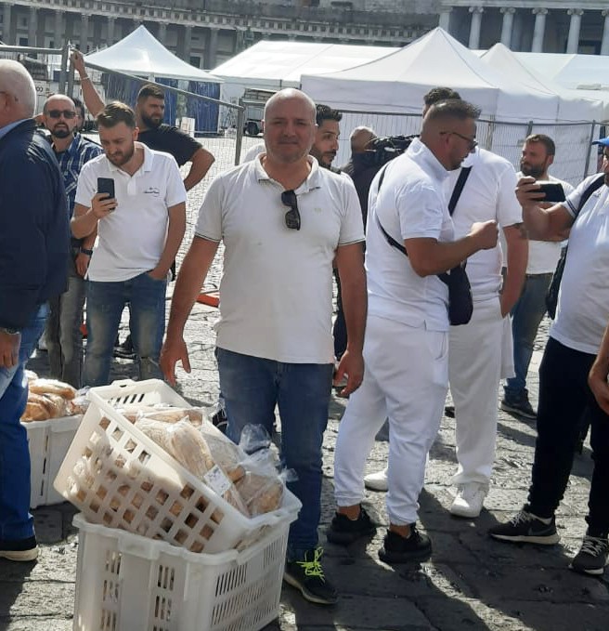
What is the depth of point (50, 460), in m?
4.57
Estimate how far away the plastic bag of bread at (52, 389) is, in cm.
477.7
